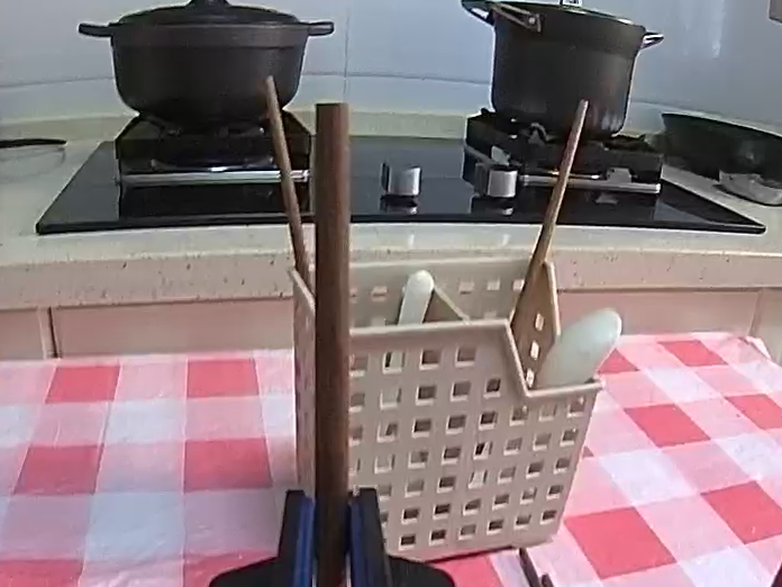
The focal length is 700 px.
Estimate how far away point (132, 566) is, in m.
0.35
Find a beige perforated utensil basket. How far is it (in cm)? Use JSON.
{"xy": [469, 458], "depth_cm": 33.4}
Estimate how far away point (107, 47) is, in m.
0.98
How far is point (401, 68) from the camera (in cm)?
107.5
